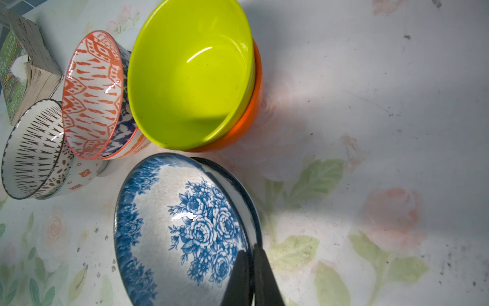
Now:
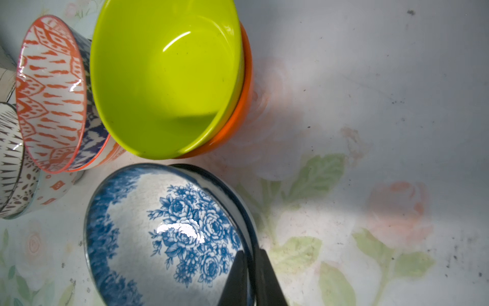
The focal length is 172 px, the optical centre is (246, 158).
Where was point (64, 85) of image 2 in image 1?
[101, 87]
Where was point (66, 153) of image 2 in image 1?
[97, 144]
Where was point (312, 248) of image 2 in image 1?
[309, 247]
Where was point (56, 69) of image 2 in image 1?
[97, 73]
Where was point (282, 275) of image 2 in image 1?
[280, 271]
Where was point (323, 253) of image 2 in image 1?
[320, 252]
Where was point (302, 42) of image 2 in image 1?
[309, 59]
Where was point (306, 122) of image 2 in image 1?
[309, 129]
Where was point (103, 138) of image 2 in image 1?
[130, 132]
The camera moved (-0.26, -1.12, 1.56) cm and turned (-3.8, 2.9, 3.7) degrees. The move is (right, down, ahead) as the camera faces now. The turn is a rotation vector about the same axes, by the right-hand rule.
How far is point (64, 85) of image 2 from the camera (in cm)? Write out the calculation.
In image 1: (101, 87)
Lens distortion: small
Corrected for the turn = (101, 87) rotated by (3.8, -2.9, -3.7) degrees = (76, 80)
Disparity in x = 76 - 64 = 12 px
Pixels from centre = 76 - 246 = -170 px
Depth = (focal length * move right - pixels from centre * move ahead) / disparity = (172 * (-0.26) - (-170) * 1.56) / 12 = (-44.72 - (-265.2)) / 12 = 220.48 / 12 = 18.4 cm
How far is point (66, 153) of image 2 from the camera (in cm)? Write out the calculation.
In image 1: (97, 144)
Lens distortion: small
Corrected for the turn = (97, 144) rotated by (3.8, -2.9, -3.7) degrees = (79, 142)
Disparity in x = 79 - 66 = 13 px
Pixels from centre = 79 - 246 = -167 px
Depth = (focal length * move right - pixels from centre * move ahead) / disparity = (172 * (-0.26) - (-167) * 1.56) / 13 = (-44.72 - (-260.52)) / 13 = 215.8 / 13 = 16.6 cm
